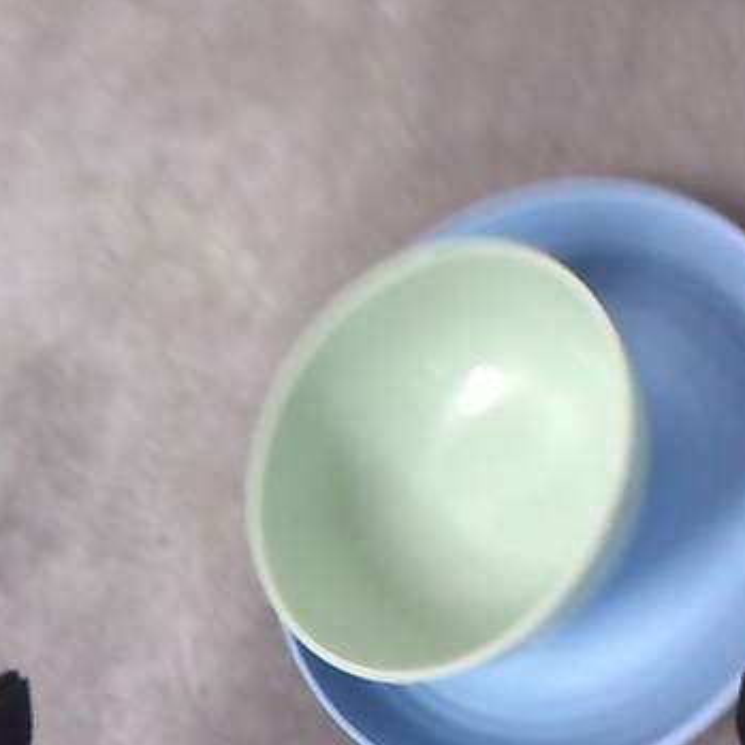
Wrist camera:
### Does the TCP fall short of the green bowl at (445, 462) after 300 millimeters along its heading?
no

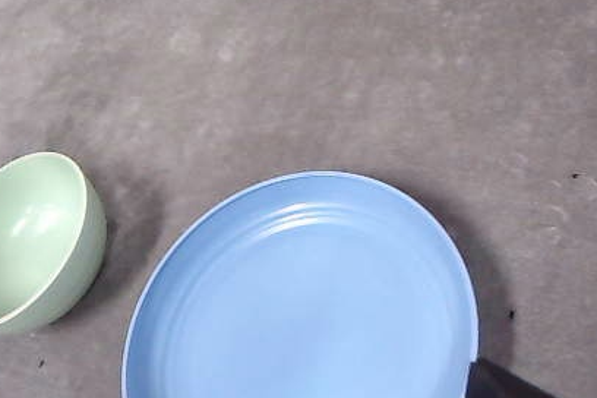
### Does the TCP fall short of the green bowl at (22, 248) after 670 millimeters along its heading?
no

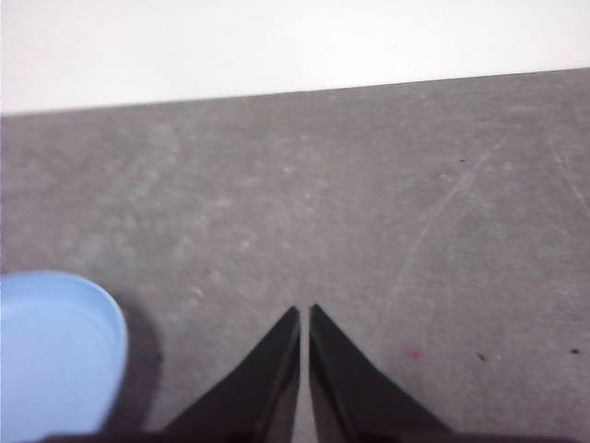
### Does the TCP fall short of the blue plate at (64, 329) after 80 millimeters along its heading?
yes

